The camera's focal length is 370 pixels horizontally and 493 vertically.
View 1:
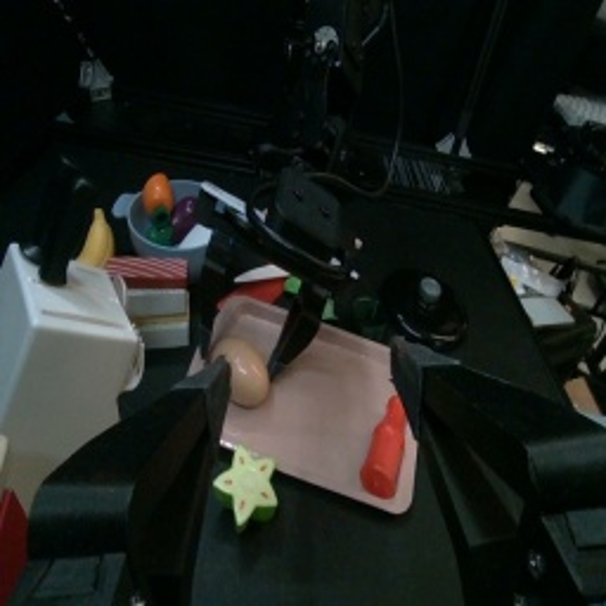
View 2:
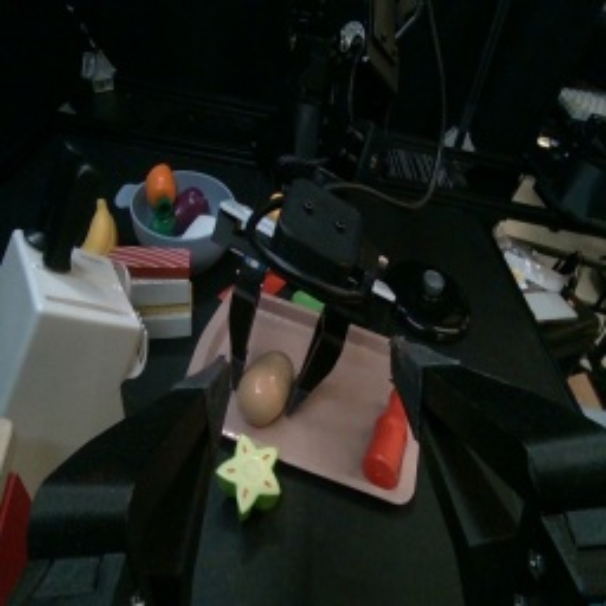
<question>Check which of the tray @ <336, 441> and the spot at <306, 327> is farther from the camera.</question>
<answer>the spot at <306, 327></answer>
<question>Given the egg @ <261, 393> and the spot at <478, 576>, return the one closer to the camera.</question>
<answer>the spot at <478, 576></answer>
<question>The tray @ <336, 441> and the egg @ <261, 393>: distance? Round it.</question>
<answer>about 3 inches</answer>
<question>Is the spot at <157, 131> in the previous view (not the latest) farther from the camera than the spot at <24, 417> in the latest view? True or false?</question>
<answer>true</answer>
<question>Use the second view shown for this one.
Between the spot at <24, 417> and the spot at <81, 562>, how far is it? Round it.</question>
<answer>about 8 inches</answer>
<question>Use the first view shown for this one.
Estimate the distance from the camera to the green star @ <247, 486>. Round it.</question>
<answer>about 11 inches</answer>
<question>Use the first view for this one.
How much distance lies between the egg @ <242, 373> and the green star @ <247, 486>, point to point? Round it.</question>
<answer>about 3 inches</answer>
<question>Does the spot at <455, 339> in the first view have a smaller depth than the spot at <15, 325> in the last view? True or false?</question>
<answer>false</answer>
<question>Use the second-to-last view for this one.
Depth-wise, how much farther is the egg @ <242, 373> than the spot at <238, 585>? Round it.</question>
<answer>about 3 inches</answer>
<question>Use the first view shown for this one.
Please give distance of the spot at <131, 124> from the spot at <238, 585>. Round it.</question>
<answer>about 25 inches</answer>
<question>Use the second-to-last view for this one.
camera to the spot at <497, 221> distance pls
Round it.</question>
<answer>about 25 inches</answer>
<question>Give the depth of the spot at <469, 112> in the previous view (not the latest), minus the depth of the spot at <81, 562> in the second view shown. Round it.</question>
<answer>24 inches</answer>
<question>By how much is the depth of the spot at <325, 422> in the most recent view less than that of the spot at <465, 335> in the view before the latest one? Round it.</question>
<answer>4 inches</answer>
